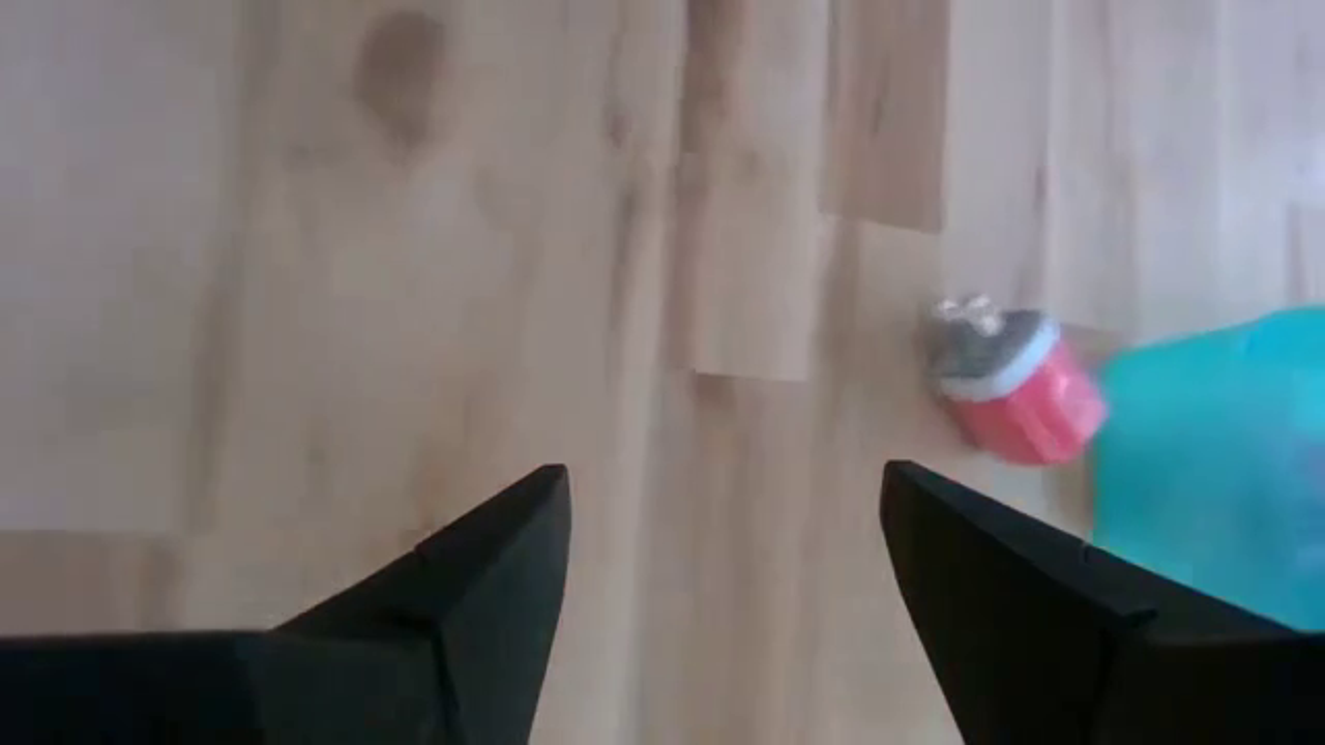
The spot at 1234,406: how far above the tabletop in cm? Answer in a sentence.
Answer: It's 4.4 cm up.
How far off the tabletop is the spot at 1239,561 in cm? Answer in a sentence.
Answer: Its height is 4.3 cm.
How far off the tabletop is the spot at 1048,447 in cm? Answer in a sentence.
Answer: It's 2.5 cm up.
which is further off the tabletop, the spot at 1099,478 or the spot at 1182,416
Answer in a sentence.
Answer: The spot at 1182,416 is higher.
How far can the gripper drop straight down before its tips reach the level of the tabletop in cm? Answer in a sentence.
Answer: I'd estimate 5.6 cm.
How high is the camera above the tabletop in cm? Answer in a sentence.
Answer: The camera is at 15.4 cm.
